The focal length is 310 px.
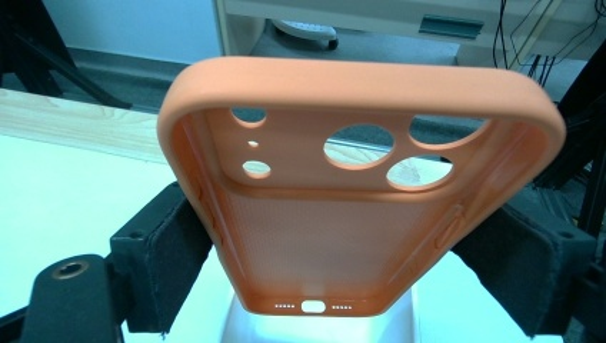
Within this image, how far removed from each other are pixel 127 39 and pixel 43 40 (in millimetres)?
317

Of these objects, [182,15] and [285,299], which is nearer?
[285,299]

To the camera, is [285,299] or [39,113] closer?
[285,299]

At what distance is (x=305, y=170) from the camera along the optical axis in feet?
0.24

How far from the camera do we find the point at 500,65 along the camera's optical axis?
113.3 cm

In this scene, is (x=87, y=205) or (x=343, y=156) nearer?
(x=87, y=205)

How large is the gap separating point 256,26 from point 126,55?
660mm

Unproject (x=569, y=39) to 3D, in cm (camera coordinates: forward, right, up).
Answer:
(101.3, 88.0, 43.7)

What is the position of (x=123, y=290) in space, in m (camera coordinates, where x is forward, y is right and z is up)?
(0.064, -0.037, -0.025)

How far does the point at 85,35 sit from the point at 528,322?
1.87m

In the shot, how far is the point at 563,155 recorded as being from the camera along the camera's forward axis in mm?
1051

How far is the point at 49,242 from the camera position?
0.27 meters

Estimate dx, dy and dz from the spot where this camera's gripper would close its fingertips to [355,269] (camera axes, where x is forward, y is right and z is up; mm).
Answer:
(17, 13, -32)

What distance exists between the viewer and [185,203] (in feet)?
0.25

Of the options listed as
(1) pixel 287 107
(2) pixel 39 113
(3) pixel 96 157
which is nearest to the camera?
(1) pixel 287 107

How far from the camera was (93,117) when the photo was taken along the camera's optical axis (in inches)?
16.07

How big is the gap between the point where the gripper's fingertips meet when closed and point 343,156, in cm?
26.0

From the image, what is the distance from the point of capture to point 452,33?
1098 millimetres

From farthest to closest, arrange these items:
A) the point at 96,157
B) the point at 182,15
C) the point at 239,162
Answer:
1. the point at 182,15
2. the point at 96,157
3. the point at 239,162

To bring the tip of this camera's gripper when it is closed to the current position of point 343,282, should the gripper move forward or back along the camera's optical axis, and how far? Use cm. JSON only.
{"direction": "forward", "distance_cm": 3.8}

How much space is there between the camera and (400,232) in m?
0.09

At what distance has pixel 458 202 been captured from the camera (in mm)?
80

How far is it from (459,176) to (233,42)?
1.49 m

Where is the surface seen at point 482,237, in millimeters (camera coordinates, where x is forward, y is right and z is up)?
(85, 50, -18)

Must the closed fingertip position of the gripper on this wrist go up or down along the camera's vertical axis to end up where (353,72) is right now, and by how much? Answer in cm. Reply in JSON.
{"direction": "up", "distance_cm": 2.5}

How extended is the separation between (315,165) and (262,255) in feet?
0.19

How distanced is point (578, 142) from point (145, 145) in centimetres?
125.0
